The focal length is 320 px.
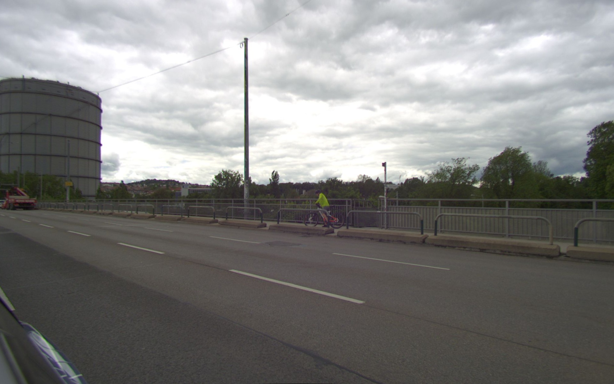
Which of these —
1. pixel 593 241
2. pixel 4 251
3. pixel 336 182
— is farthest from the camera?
pixel 336 182

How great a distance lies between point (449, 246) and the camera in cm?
951

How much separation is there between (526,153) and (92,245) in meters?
63.1

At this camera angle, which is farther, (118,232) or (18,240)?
(118,232)

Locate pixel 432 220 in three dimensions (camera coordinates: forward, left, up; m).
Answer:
(12.80, -5.22, -1.14)

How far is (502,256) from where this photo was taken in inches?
327

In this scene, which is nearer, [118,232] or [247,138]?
[118,232]

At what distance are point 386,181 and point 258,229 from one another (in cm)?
624

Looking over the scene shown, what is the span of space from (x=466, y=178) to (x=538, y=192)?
12.3 m

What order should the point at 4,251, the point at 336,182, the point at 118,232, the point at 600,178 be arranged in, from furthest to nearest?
the point at 600,178 > the point at 336,182 > the point at 118,232 > the point at 4,251

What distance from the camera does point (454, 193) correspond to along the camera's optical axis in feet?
181

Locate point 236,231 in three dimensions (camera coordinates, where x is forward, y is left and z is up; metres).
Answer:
(14.94, 3.09, -1.85)

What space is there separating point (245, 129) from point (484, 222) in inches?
597

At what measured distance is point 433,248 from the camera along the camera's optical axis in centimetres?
968

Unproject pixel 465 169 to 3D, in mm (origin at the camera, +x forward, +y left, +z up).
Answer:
(51392, -26330, 3314)

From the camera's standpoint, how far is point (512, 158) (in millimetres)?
54776

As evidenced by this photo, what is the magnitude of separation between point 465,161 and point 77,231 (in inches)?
2068

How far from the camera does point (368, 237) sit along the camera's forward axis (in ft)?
37.0

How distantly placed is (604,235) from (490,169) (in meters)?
52.8

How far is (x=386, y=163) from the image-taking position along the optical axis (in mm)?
14102

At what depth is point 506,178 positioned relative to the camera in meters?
53.4

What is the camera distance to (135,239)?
11.2 m

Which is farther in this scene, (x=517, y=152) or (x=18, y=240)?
(x=517, y=152)
